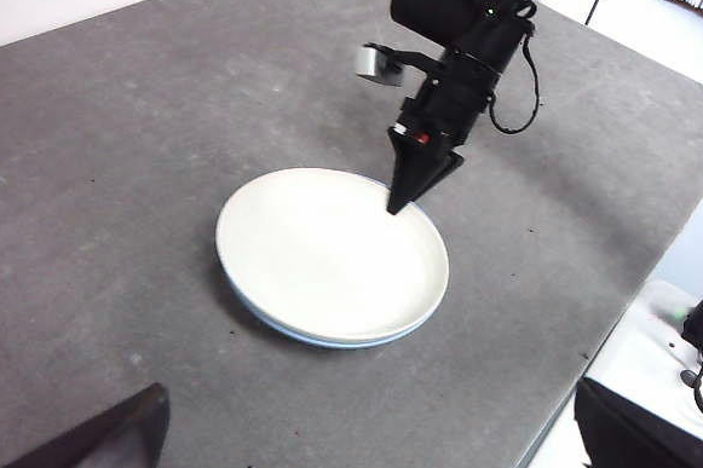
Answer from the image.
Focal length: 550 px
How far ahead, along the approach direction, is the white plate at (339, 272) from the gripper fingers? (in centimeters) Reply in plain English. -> 37.7 cm.
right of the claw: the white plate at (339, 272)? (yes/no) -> No
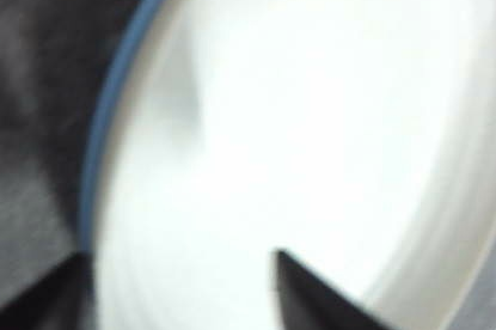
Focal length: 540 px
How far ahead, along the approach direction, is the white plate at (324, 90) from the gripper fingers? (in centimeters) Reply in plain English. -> 6.4 cm.
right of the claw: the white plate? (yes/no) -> Yes
